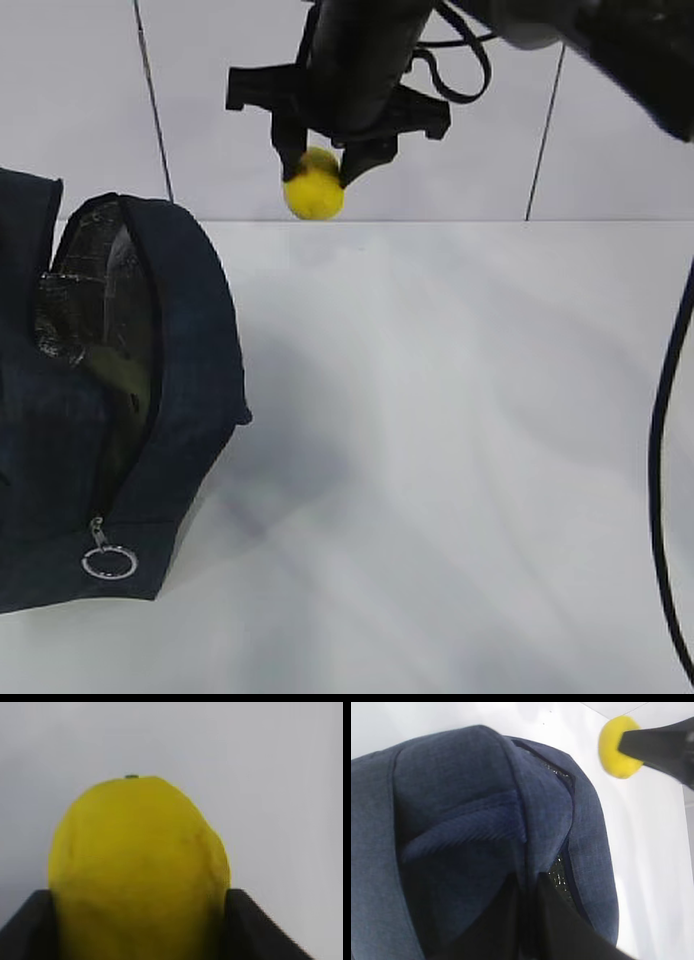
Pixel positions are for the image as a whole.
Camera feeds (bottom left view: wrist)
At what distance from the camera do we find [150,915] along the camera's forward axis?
4.02 inches

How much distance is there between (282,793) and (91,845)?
8.15 inches

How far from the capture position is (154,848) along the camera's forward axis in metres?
0.103

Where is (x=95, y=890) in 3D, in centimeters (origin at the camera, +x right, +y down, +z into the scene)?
(-1.5, 1.2, 10.3)

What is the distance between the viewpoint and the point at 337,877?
29.1cm

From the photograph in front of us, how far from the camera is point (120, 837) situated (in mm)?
104

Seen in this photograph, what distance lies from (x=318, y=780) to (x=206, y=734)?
2.66 inches

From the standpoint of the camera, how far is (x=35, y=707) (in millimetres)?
320

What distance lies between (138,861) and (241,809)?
0.666 feet

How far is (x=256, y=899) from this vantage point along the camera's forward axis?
298 mm

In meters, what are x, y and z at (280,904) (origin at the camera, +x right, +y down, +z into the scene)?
(0.061, 0.041, 0.296)

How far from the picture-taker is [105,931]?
4.06 inches

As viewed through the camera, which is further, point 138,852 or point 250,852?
point 250,852

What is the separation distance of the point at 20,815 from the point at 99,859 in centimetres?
23.2

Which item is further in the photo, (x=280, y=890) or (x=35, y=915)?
(x=280, y=890)

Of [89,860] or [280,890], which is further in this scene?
[280,890]

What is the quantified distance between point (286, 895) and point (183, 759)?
97 millimetres

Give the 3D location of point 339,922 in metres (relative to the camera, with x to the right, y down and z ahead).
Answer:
(0.091, 0.050, 0.291)

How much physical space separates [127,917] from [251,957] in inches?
0.99

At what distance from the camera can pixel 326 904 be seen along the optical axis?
29.2 centimetres

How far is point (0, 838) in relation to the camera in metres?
0.322
